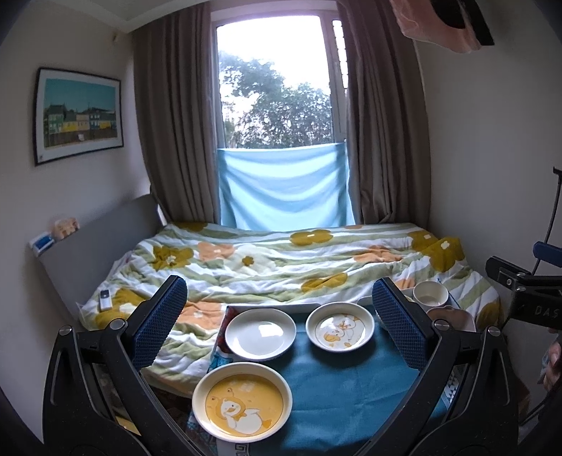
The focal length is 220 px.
[request] How big is the depth gap between the point at [402, 107] and the point at [387, 293]? Round it.
[reply] About 1.1 m.
[request] Straight-line distance, the point at [387, 293] to the point at [173, 118]? Round it.
[reply] About 1.6 m.
[request] Given 0.6 m, is the point at [161, 258] nearer the camera than that?
[reply] Nope.
